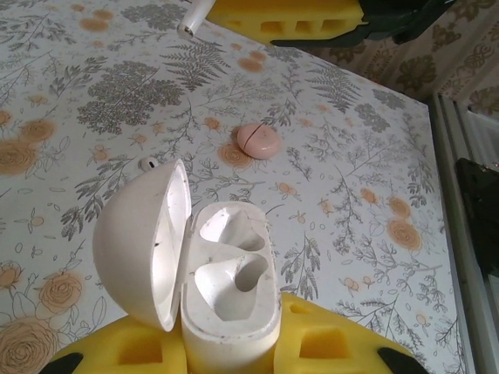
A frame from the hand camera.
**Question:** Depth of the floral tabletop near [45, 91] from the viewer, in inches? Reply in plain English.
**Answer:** From where the picture was taken, the floral tabletop near [45, 91] is about 14.7 inches away.

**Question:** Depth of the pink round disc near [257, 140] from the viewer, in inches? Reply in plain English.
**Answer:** From where the picture was taken, the pink round disc near [257, 140] is about 14.9 inches away.

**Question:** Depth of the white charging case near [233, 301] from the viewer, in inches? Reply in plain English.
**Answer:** From where the picture was taken, the white charging case near [233, 301] is about 2.8 inches away.

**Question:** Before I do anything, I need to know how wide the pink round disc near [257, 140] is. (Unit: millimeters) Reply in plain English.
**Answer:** The true width of the pink round disc near [257, 140] is 52 millimeters.

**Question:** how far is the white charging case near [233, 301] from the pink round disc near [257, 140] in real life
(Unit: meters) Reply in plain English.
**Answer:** Taking depth into account, the pink round disc near [257, 140] and the white charging case near [233, 301] are 0.319 meters apart.

